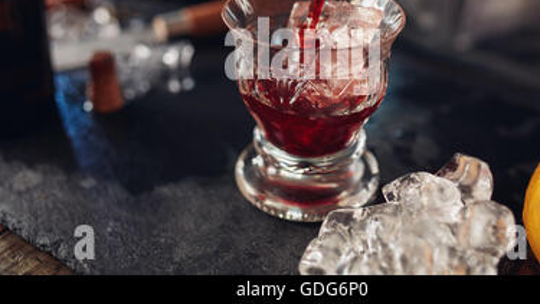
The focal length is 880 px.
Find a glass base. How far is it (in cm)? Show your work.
Location: (306, 179)
Opposite edges: (235, 179), (378, 180)
Size in pixels = sqrt((378 - 235)^2 + (180 - 179)^2) = 143 px
True size ≈ 6.0 cm
Depth = focal length * true size / size in pixels = 880 * 6.0 / 143 = 36.9 cm
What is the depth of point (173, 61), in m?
0.477
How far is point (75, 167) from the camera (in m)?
0.386
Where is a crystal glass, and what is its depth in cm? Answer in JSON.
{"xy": [308, 94], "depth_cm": 35.3}
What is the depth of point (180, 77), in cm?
46.7
